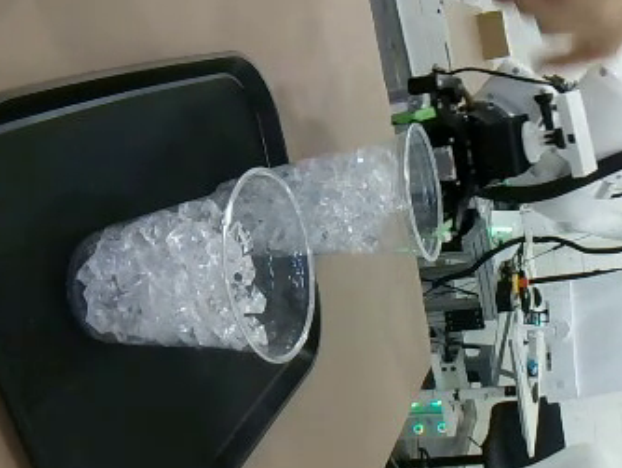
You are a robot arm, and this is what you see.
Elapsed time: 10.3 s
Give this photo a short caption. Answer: Filled clear cups in a robotics workspace
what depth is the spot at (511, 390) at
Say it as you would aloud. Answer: Two thousand nine hundred six millimetres
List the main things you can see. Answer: Clear cups, ice-like pieces, black tray, table, robot equipment
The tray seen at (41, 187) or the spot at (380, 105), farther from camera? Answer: The spot at (380, 105)
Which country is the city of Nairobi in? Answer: Nairobi is in Kenya.
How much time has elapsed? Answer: 10.3 s
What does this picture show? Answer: Two clear plastic cups filled with clear, ice-like pieces stand by a black tray on a tan table, with robot equipment in the background.
